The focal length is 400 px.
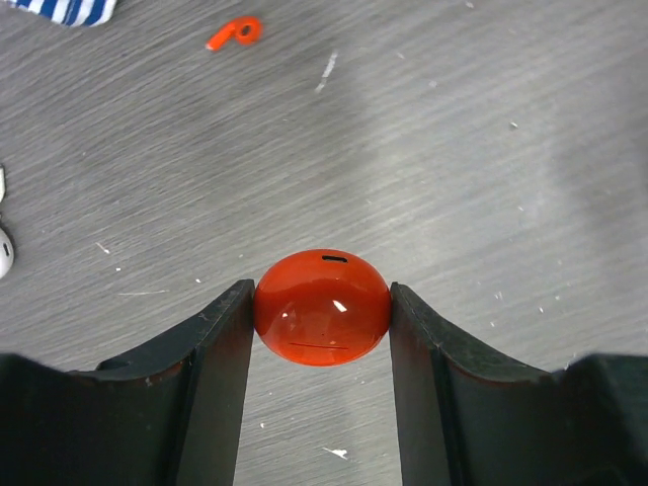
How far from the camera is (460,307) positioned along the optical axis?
10.90 inches

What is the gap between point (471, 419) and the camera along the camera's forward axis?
2.49 inches

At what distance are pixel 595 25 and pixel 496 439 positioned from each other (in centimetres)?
24.5

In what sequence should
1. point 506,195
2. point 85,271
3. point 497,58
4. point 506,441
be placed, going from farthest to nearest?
point 85,271 → point 506,195 → point 497,58 → point 506,441

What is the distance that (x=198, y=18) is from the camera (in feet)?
0.70

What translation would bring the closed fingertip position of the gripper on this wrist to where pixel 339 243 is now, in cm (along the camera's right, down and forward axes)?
(1.2, -1.8, 11.2)

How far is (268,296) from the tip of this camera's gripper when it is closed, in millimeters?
27

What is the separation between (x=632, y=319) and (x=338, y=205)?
224 mm

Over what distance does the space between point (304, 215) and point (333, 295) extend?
137 mm

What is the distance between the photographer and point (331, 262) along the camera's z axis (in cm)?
12.7

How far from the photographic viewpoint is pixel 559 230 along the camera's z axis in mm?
255

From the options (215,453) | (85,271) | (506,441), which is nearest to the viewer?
(506,441)

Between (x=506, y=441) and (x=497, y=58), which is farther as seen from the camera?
(x=497, y=58)

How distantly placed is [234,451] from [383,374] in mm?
200

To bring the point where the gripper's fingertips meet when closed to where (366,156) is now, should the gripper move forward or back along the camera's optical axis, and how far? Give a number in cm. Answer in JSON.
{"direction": "forward", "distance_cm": 9.1}

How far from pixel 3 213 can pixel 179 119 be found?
13.8cm

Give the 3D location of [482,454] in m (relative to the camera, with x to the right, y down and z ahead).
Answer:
(0.026, 0.034, 0.064)

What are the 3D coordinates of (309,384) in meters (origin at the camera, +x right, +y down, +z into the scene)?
(-0.011, 0.107, 0.304)

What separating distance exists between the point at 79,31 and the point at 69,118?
0.162 feet

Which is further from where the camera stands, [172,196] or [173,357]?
[172,196]

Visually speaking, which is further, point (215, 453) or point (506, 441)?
point (215, 453)

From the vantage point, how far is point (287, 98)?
9.01 inches

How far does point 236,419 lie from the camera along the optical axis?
0.12 meters

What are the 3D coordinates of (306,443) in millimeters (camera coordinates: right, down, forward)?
(-15, 165, 327)

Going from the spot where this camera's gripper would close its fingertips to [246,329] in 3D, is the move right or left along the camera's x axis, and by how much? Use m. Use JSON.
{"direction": "left", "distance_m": 0.023}

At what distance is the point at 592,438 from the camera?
0.133 ft

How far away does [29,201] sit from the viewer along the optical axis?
25.5 cm
